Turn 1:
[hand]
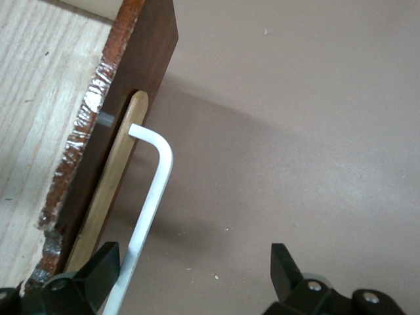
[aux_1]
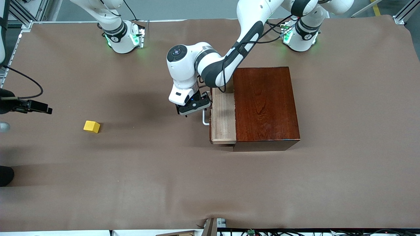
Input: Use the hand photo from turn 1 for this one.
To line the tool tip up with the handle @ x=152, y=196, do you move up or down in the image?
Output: Up.
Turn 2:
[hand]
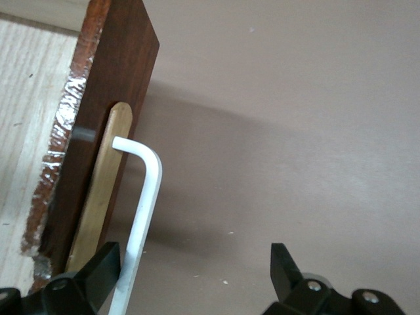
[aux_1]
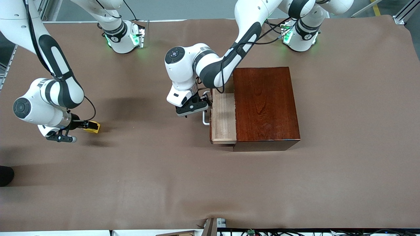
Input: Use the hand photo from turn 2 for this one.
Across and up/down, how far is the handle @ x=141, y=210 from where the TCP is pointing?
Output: 2.7 cm to the left / 3.8 cm up.
